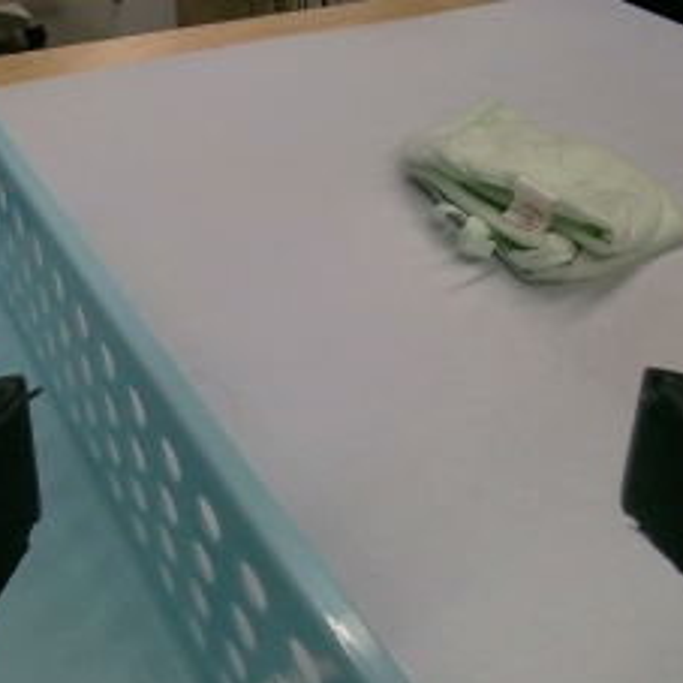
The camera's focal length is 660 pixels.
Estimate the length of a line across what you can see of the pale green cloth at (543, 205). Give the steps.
Real size ≈ 12.8 cm
Endpoints: (407, 145), (655, 255)
Apparent size = √((655 - 407)² + (255 - 145)²) = 271 px
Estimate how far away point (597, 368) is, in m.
0.25
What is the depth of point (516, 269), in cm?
29.0
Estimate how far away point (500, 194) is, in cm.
30.1
